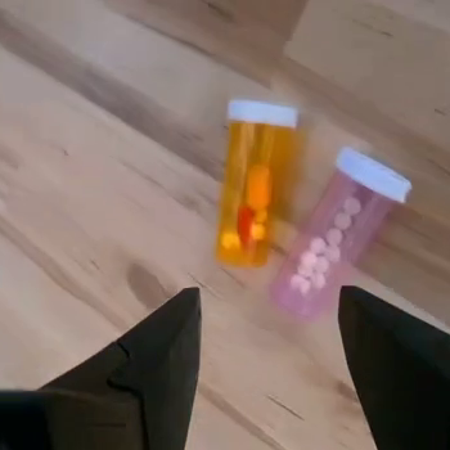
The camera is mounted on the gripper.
[request] Would the pink bottle at (337, 232) be to the left of the fingers in this picture?
[reply] No
[request] Up or down: which image direction moves the gripper away from the orange bottle at (256, 183)?
[reply] Down
[request] For the pink bottle at (337, 232), the stationary target, which direction must the orange bottle at (256, 183) be moved horizontally in the image?
[reply] Right
